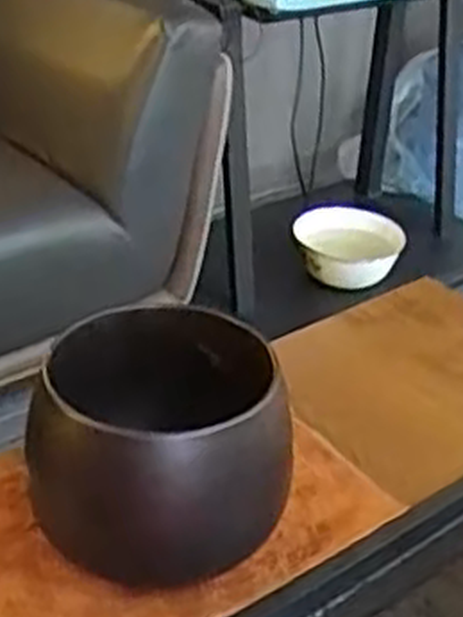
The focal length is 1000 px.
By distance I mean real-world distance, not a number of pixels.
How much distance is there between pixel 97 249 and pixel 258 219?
34.98 inches

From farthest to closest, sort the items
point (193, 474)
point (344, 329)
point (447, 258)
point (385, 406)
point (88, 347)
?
point (447, 258) > point (344, 329) > point (385, 406) > point (88, 347) > point (193, 474)

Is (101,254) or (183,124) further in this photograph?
(183,124)

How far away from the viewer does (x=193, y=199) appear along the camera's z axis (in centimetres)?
148.4

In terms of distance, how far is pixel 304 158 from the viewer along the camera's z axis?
2.395 m

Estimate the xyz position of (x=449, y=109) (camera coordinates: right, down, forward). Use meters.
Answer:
(0.428, -0.390, 1.944)

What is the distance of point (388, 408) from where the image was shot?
0.736 metres

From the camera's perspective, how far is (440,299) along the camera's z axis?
83.5 cm

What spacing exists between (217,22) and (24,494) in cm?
93.7

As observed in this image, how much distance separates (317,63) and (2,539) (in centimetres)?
175.8

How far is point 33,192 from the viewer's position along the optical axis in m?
1.591

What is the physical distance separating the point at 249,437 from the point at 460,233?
1.512 m

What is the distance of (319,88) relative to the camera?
2.252 m

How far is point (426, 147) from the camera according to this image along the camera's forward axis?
2.327 m

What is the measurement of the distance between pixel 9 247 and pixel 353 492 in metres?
0.753

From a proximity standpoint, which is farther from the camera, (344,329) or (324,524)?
(344,329)

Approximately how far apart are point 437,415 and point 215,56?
2.709 ft

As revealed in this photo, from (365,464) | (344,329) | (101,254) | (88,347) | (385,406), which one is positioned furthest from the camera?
(101,254)

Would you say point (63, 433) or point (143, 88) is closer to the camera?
point (63, 433)

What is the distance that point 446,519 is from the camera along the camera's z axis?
639mm

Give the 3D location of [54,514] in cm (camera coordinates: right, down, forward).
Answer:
(-9.9, 11.6, 56.3)

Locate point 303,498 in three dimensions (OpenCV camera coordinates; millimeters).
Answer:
(46, 120, 632)

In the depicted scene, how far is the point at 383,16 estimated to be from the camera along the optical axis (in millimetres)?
1999
